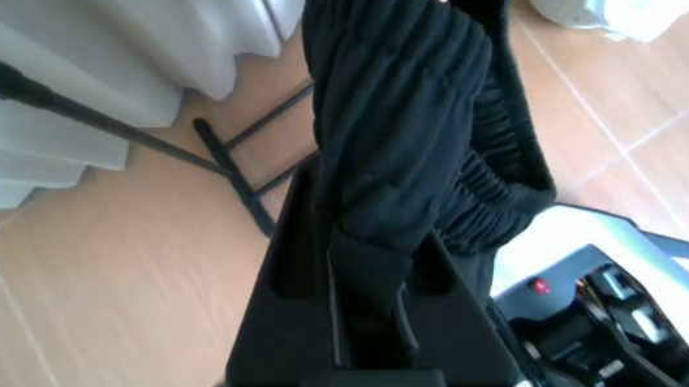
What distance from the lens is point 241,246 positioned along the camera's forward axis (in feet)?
3.861

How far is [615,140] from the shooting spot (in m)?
1.154

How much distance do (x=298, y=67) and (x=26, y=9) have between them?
28.79 inches

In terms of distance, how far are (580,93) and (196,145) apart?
1.070 metres

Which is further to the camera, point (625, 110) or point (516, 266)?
point (625, 110)

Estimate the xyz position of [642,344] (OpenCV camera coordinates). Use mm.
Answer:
(595, 303, 890)

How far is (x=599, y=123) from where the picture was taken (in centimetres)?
116.1

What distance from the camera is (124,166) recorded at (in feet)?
3.847

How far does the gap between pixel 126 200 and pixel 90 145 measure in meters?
0.263

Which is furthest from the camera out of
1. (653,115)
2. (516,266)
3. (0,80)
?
(653,115)

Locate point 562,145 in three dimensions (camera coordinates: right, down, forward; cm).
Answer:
(57.4, -12.8, 115.9)

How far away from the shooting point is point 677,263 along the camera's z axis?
0.886 m

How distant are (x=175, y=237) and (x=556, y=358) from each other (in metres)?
0.993

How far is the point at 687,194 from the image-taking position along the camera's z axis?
44.55 inches

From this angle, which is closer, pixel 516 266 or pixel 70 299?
pixel 516 266

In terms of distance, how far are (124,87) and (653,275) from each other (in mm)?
1135

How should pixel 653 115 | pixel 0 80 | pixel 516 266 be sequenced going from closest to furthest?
pixel 0 80 < pixel 516 266 < pixel 653 115

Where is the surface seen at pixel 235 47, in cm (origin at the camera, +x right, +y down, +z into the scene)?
(-28.8, -38.3, 108.1)

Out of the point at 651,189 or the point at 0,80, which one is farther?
the point at 651,189

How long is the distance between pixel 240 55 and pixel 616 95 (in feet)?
3.411

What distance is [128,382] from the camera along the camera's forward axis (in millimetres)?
1151

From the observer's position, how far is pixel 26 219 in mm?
1230

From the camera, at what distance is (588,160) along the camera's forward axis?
1151 millimetres
